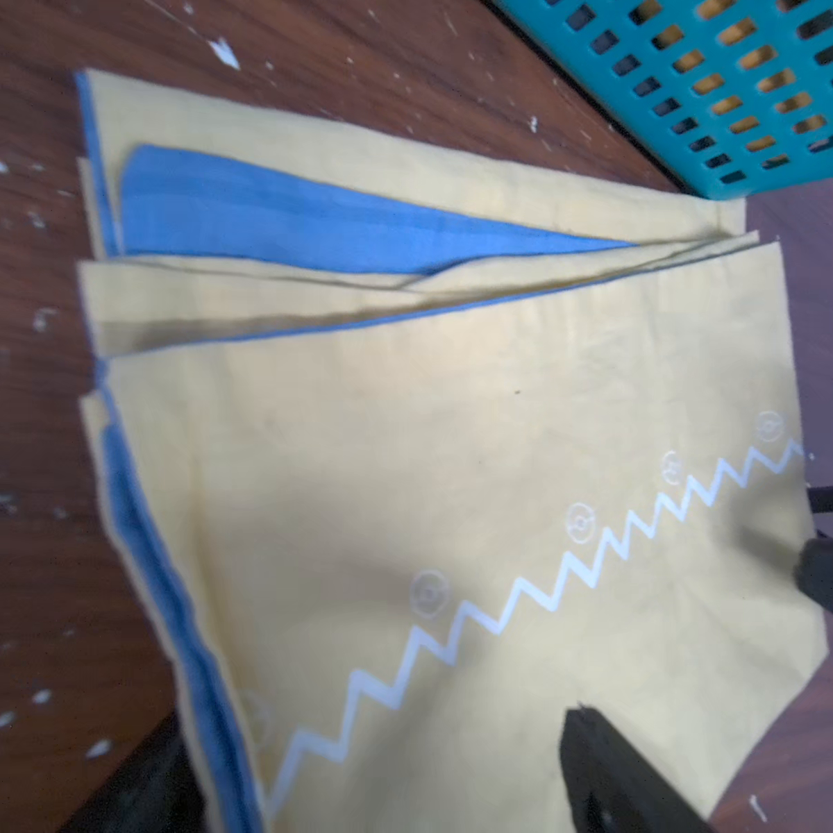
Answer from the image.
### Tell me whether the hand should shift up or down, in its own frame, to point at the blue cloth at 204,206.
up

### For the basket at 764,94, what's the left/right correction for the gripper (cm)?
12.1 cm right

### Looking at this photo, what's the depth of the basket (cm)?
about 14.9 cm

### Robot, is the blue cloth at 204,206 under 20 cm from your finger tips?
yes

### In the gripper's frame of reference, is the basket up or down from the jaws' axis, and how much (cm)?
11.1 cm up

